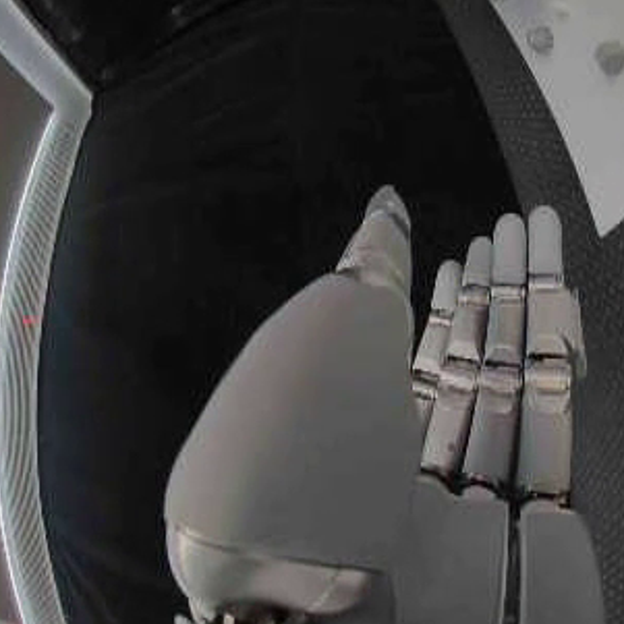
> Which is the more faraway one, pixel (133, 183) or pixel (361, 79)?
pixel (133, 183)
> Now determine: pixel (367, 3) or pixel (523, 179), which is farther from the camera?
pixel (367, 3)
> What's the range from the camera to pixel (150, 44)? In cm, please. Leave out the unit.
123.4
> Tell me if pixel (224, 173) is beyond 200 cm from the camera. Reply YES or NO.
NO
> What's the z-distance of pixel (146, 374) from the camera? In cm, please. Leave out the unit.
75.3
> Measure pixel (361, 79) to pixel (523, 179), straight line. In cm, please. Leave out the unit.
67.3
